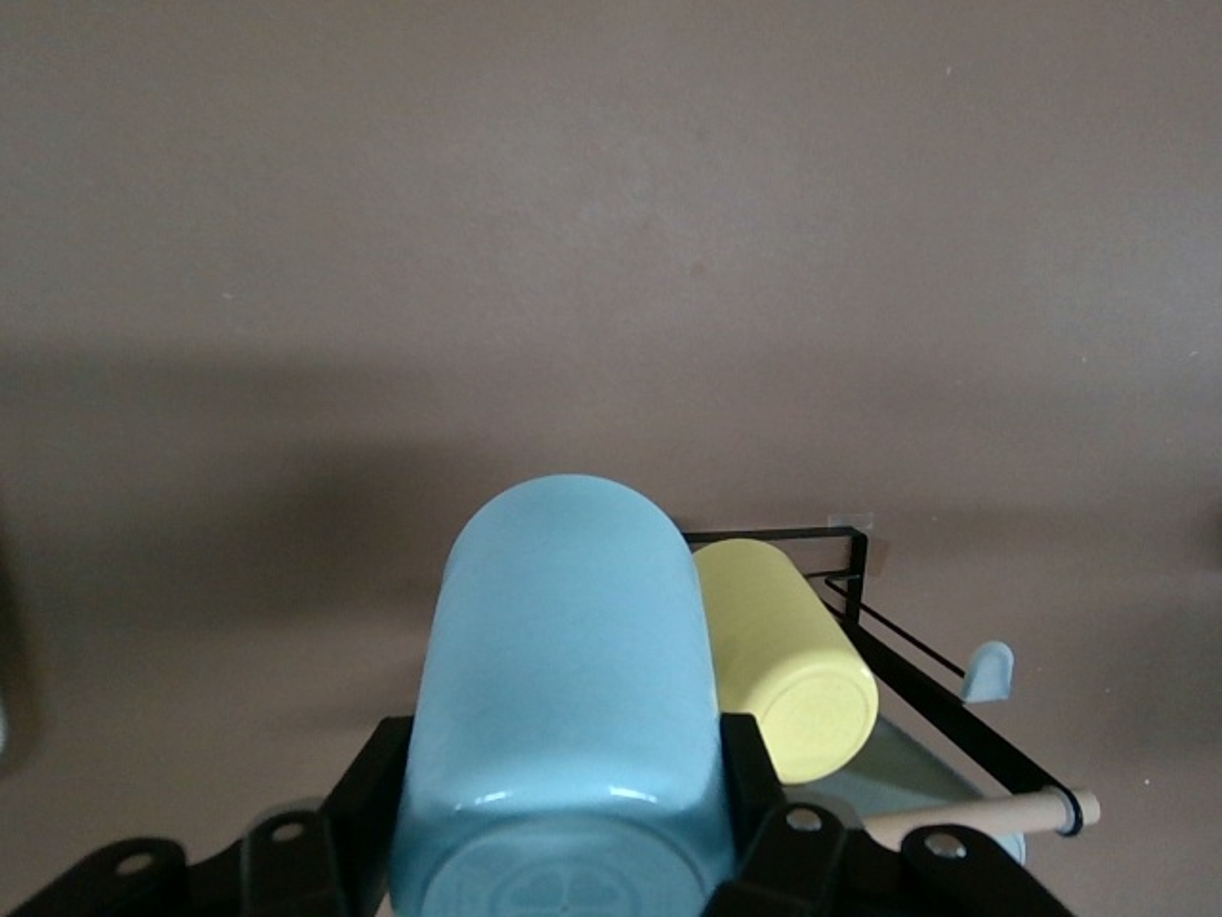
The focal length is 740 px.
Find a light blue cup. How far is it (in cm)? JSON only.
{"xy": [566, 793], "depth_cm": 10.7}
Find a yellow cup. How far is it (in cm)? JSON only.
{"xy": [787, 663], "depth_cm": 27.9}
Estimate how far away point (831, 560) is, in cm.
45.2
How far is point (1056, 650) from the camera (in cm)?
51.8
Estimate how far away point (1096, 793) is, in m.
0.563
